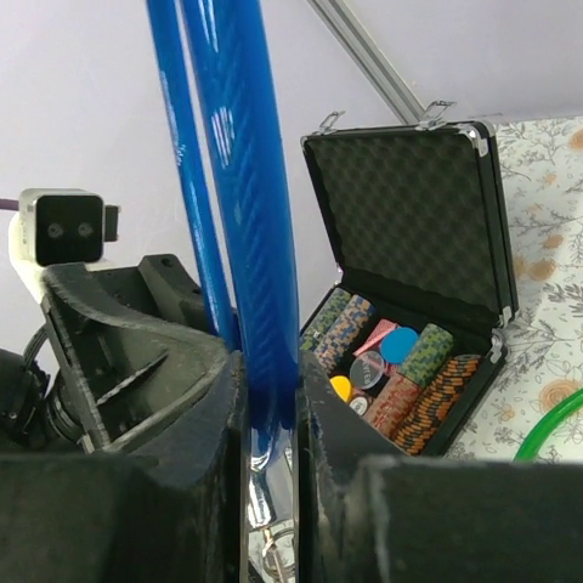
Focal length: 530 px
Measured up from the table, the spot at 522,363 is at 0.0 cm.
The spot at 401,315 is 2.7 cm above the table.
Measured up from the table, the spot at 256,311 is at 42.3 cm.
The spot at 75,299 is 41.4 cm above the table.
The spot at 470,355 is 3.3 cm above the table.
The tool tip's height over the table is 39.2 cm.
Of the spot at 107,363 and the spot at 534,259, the spot at 107,363 is higher.
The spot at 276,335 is 41.5 cm above the table.
